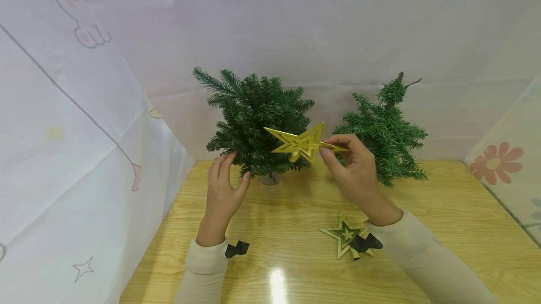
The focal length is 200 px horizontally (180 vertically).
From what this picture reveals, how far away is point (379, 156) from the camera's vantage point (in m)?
0.476

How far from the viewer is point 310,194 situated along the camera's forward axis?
64.2cm

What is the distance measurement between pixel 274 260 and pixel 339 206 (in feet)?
0.819

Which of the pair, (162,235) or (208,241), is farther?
(162,235)

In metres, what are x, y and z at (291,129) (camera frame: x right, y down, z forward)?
(0.033, -0.056, 0.453)

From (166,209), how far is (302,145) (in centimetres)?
52.4

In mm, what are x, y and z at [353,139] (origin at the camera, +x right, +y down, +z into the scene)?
(116, -21, 305)

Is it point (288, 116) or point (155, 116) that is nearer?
point (288, 116)

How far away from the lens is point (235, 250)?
15.93 inches

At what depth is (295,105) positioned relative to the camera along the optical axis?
1.531 feet

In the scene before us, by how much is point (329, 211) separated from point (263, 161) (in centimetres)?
29.7

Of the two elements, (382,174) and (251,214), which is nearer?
(382,174)

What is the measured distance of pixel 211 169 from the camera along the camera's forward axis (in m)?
0.416

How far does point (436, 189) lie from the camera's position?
0.636m

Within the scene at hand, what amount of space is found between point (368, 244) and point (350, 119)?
1.024 ft

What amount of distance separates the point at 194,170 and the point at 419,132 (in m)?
0.712

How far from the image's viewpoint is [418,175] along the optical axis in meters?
0.500

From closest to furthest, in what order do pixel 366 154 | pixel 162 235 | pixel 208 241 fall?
pixel 366 154 < pixel 208 241 < pixel 162 235

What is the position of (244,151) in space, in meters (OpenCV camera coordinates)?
(-0.069, -0.001, 0.432)

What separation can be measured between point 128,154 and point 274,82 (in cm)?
35.8

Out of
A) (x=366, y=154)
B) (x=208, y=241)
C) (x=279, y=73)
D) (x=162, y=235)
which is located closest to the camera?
(x=366, y=154)

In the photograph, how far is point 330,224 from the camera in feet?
1.838

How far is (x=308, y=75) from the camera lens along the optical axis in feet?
1.605
